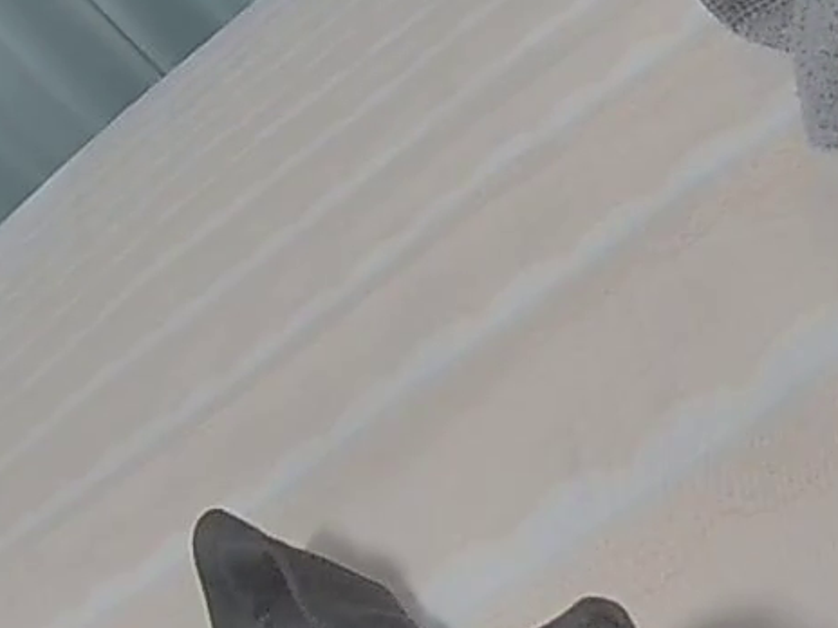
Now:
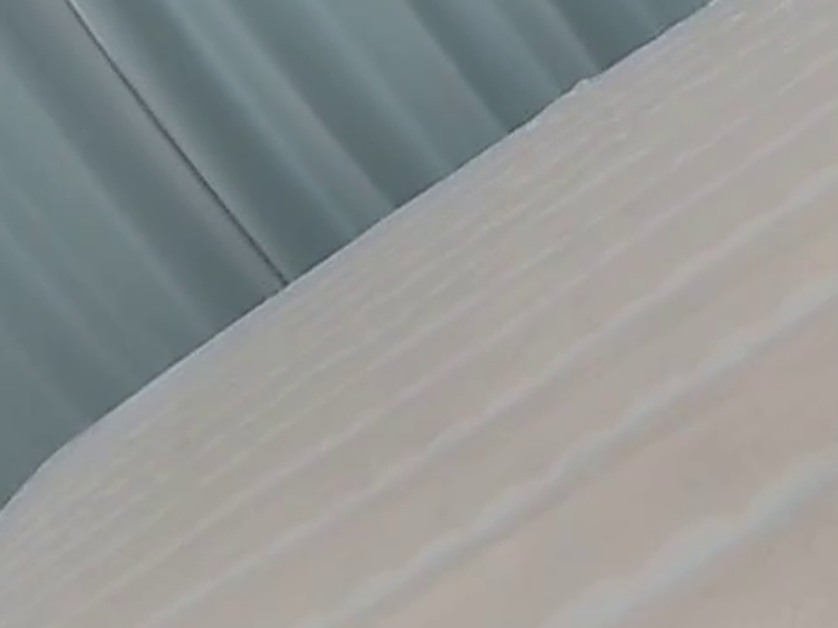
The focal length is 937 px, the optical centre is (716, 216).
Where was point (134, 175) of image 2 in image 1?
out of view
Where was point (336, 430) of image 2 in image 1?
[223, 209]
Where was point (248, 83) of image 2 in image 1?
out of view
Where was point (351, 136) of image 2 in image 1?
out of view
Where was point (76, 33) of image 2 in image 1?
out of view
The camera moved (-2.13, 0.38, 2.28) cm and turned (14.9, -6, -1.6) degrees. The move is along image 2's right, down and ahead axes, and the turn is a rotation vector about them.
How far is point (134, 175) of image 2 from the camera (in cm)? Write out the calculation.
Same point in image 1: out of view, so can't triangulate
Depth ≈ 132.5 cm
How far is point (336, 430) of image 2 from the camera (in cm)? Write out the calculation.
Same point in image 1: (223, 209)
Lens distortion: too large to triangulate
Depth ≈ 45.2 cm
